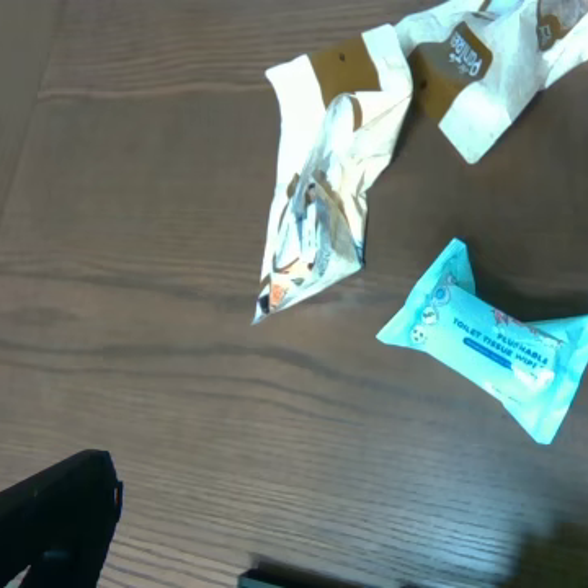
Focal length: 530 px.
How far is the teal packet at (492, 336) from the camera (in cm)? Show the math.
Real span ≈ 11.8 cm
Endpoints: (411, 293), (579, 383)
Span in the image = √((579 - 411)² + (383 - 293)²) = 191 px
Depth = focal length × real span / span in the image = 530 × 11.8 / 191 = 32.7 cm
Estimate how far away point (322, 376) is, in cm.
39.5
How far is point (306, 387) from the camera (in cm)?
39.7
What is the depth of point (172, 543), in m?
0.40
